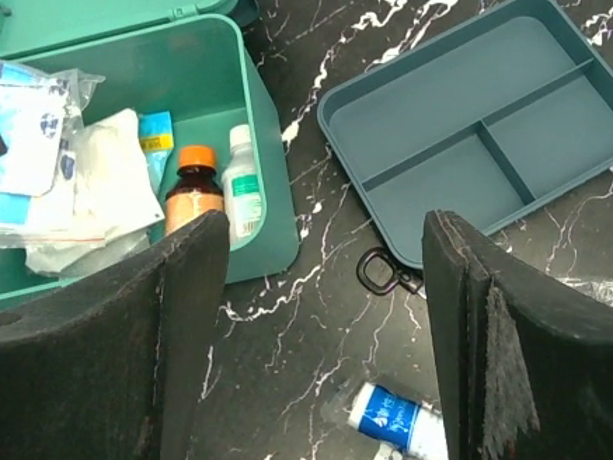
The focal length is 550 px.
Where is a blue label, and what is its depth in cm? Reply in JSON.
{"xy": [389, 418], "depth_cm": 34.9}
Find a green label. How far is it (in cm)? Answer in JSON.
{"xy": [246, 184], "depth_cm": 39.5}
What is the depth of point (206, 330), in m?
0.12
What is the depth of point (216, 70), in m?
0.41
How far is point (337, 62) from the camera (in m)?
0.47
